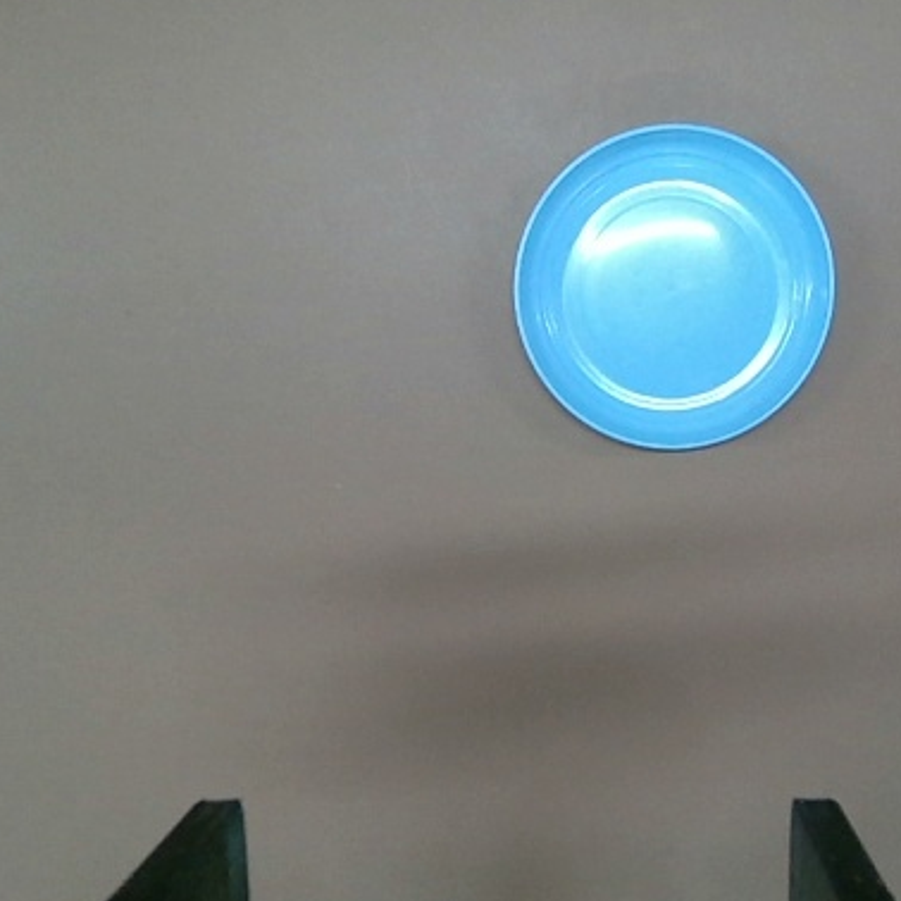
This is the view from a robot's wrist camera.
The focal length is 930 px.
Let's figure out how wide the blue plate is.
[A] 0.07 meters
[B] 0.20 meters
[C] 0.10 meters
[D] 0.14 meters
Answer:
B
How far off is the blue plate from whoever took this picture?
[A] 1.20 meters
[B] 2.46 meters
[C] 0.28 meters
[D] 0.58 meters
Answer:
D
